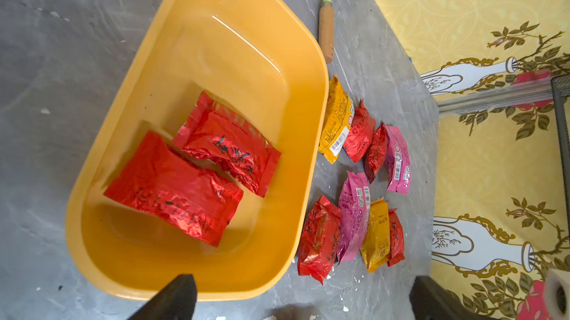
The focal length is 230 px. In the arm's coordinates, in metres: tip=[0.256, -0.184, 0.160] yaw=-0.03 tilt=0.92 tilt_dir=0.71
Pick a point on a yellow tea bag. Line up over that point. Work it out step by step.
Yellow tea bag: at (339, 111)
Spot straight below the gripper: (191, 237)
Offset right in the image ≈ 0.189 m
Offset up in the image ≈ 0.134 m
Image right, in the arm's axes = (cos(yaw), sin(yaw)) = (cos(-0.03), sin(-0.03)) = (1.000, -0.030)
Image up, in the arm's axes = (-sin(yaw), cos(yaw)) = (0.030, 1.000)
Move = offset right × image right + offset up × image up = 0.189 × (1.000, -0.030) + 0.134 × (0.030, 1.000) = (0.193, 0.128) m
New position = tip + move = (0.256, -0.184) + (0.193, 0.128) = (0.449, -0.056) m
Distance to move = √(0.193² + 0.128²) = 0.232 m
Lined up to begin with (within 0.02 m)? 0.232 ≥ 0.02, so no
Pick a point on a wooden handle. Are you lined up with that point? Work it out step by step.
Wooden handle: at (326, 16)
Spot straight below the gripper: (191, 237)
Offset right in the image ≈ 0.187 m
Offset up in the image ≈ 0.277 m
Image right, in the arm's axes = (cos(yaw), sin(yaw)) = (cos(-0.03), sin(-0.03)) = (1.000, -0.030)
Image up, in the arm's axes = (-sin(yaw), cos(yaw)) = (0.030, 1.000)
Move = offset right × image right + offset up × image up = 0.187 × (1.000, -0.030) + 0.277 × (0.030, 1.000) = (0.195, 0.271) m
New position = tip + move = (0.256, -0.184) + (0.195, 0.271) = (0.451, 0.087) m
Distance to move = √(0.195² + 0.271²) = 0.334 m
Lined up (within 0.02 m)? 0.334 ≥ 0.02, so no
